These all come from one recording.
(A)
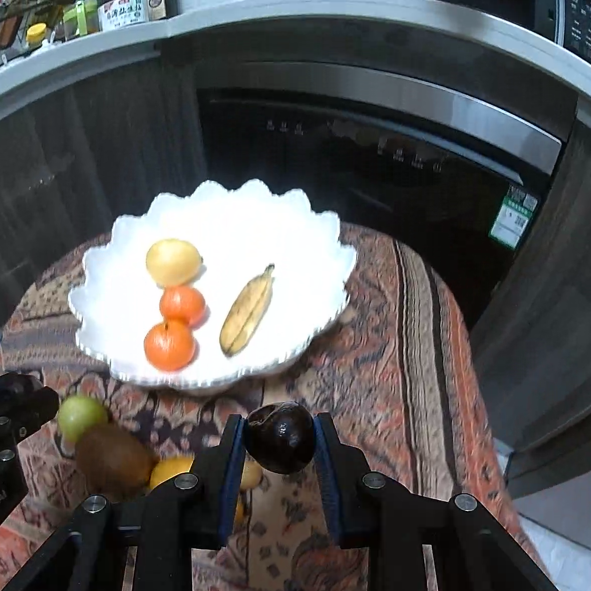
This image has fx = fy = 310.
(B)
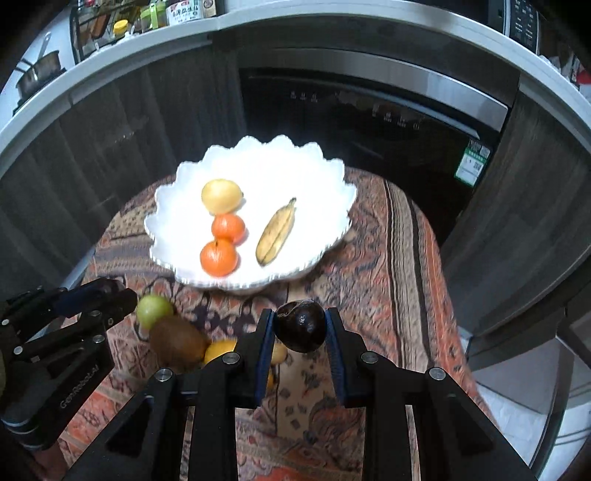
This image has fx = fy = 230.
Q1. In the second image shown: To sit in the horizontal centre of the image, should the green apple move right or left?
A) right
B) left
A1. A

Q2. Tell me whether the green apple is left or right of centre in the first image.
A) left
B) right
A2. A

